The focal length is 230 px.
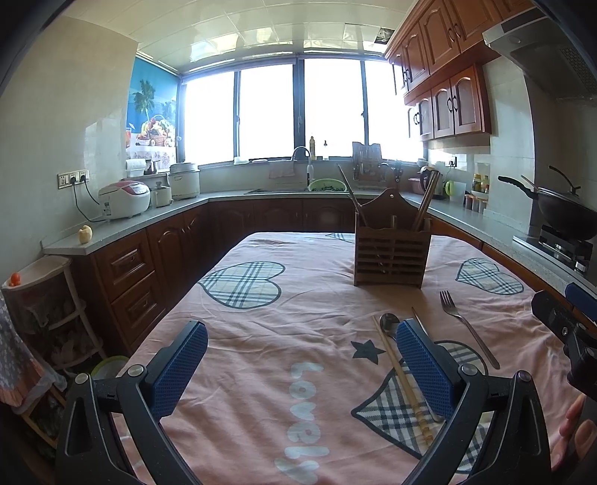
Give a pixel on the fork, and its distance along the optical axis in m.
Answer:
(466, 325), 0.258 m

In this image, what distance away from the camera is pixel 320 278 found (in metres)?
0.45

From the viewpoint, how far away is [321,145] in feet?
6.50

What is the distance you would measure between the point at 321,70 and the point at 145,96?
158.7 centimetres

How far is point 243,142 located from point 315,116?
708mm

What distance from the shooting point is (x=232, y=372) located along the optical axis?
0.22m

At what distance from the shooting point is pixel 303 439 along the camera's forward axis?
5.68 inches

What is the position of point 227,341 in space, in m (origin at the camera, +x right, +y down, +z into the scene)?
(-0.086, 0.115, 0.267)

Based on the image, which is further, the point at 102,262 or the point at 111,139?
the point at 111,139

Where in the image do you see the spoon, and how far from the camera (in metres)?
(388, 323), 0.289 metres

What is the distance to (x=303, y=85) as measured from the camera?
181.0 cm

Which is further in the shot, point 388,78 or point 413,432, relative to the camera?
point 388,78

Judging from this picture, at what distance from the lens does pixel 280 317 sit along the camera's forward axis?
1.060ft

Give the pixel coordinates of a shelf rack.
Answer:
(45, 317)

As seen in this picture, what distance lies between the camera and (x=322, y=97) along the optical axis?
183.6cm

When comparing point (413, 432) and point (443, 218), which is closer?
point (413, 432)

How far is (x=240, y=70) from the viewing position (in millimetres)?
1794

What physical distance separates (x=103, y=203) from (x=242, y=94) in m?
1.64

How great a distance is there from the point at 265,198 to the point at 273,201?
0.06 metres

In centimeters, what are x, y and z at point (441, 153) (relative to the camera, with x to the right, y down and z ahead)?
(129.3, -85.1, 170.4)
